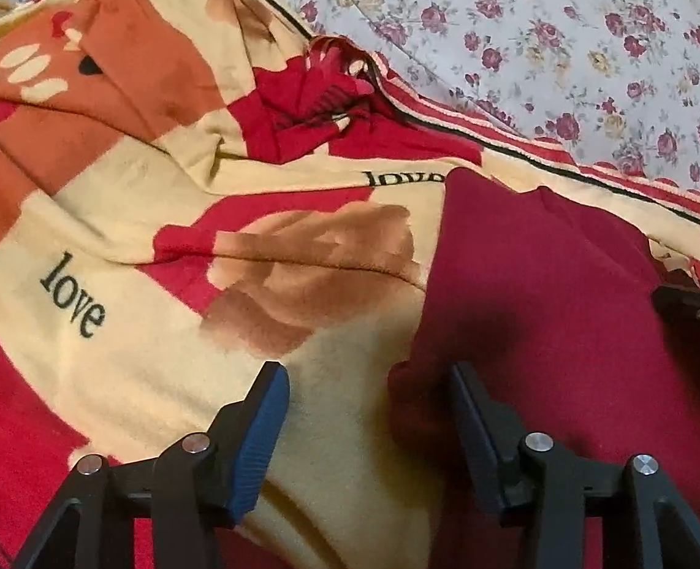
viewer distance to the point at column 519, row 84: 283 millimeters.
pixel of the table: Not in view.
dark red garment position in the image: column 566, row 328
